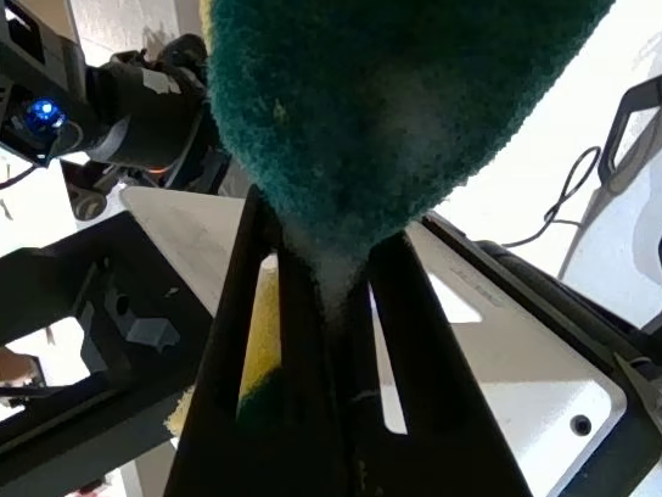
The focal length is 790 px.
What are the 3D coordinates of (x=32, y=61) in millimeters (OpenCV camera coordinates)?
(-211, -132, 530)

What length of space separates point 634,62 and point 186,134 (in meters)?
0.794

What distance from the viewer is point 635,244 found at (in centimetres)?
113.7

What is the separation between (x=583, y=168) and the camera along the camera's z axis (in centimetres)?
126.1

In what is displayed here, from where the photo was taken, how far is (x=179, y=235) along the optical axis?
33.8 cm

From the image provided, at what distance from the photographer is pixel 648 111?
42.57 inches

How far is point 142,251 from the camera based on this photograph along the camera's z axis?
1.053 ft

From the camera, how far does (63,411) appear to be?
0.262 m

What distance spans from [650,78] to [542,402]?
89.0 cm

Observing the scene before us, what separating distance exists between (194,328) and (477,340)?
0.177 metres

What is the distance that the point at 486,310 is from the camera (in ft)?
1.500

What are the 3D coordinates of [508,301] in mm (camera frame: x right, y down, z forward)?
(105, 32, 488)

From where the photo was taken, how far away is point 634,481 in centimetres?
42.2

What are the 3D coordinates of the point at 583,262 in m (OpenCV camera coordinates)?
(0.373, 0.020, 1.222)

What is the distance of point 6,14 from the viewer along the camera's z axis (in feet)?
1.702
